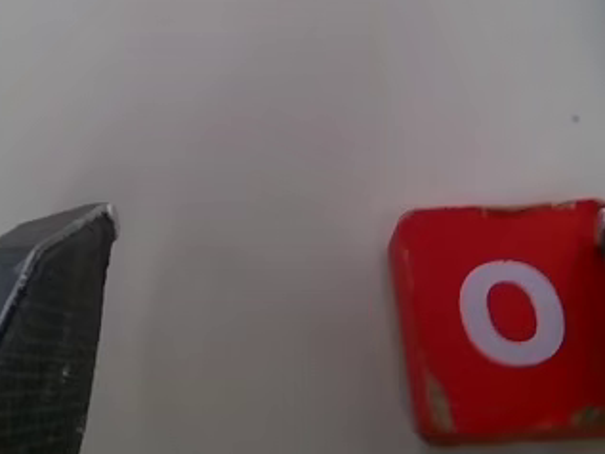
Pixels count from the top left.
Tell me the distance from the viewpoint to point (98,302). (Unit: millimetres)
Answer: 90 millimetres from the camera.
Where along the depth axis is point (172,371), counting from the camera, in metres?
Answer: Somewhere near 0.102 metres.
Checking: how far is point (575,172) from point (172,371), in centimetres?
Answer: ~6.8 centimetres
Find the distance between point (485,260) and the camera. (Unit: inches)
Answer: Roughly 4.1 inches from the viewpoint.
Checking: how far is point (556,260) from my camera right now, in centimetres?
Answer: Roughly 10.4 centimetres.
